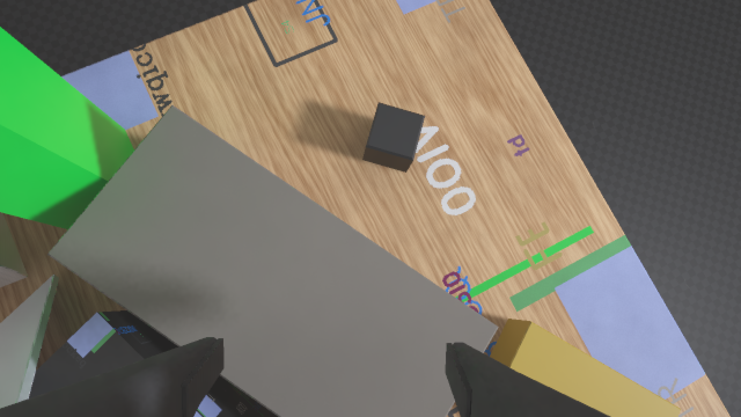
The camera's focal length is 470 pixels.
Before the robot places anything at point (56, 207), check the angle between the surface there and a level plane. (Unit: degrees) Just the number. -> 90
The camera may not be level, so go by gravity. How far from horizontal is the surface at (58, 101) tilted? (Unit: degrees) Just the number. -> 90
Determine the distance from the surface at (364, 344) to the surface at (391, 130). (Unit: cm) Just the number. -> 12.8
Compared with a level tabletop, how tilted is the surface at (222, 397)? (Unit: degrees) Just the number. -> 90
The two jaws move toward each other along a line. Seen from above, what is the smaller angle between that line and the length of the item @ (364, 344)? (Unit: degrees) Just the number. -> 33
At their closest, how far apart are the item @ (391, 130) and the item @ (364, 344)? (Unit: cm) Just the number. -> 5.1
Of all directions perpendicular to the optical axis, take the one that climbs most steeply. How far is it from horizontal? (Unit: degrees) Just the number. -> 12
